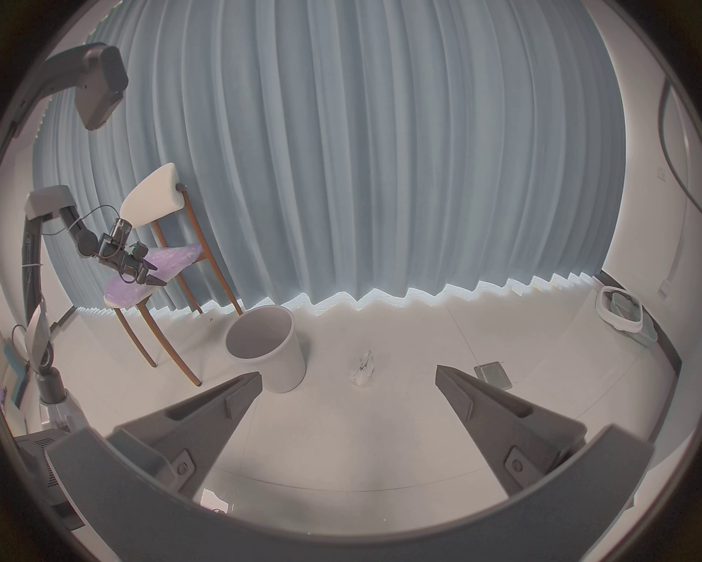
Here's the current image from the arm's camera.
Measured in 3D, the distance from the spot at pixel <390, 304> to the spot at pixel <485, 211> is 62.5 cm.
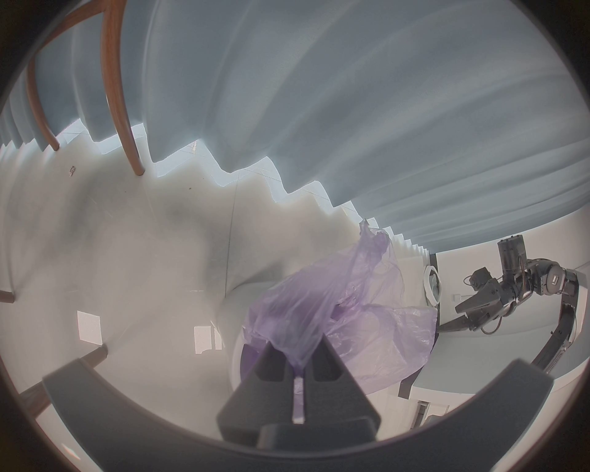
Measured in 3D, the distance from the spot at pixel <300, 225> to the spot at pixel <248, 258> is 22.1 cm.
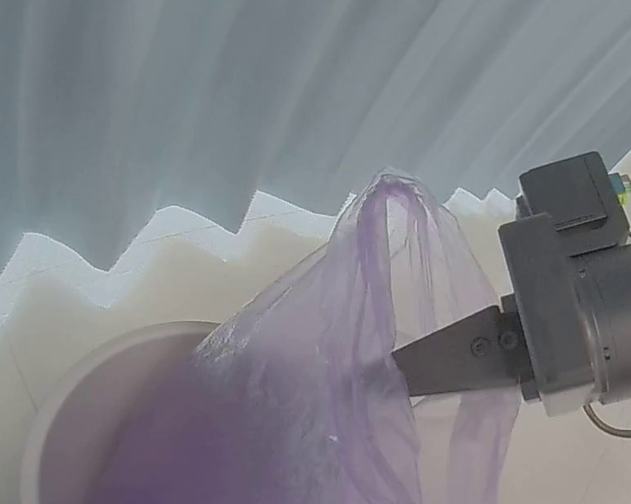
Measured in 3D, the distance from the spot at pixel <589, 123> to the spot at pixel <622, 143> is 54.1 cm.
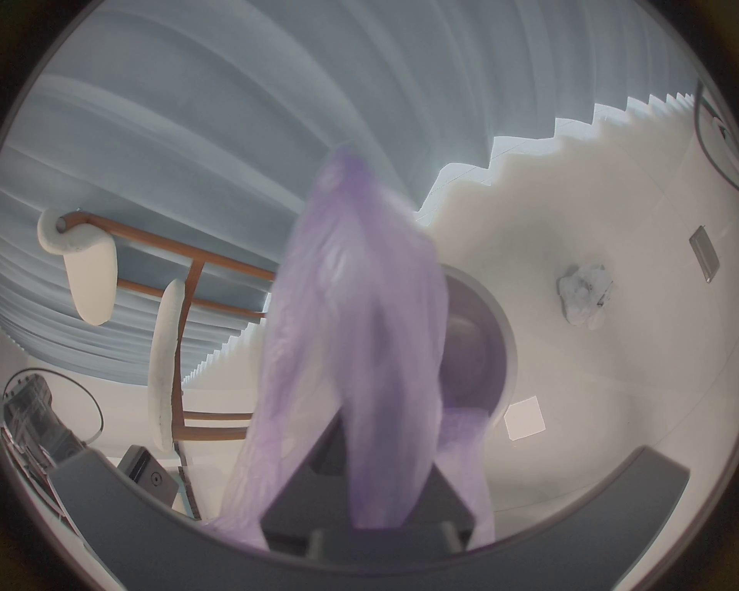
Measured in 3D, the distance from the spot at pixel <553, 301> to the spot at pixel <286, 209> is 65.9 cm.
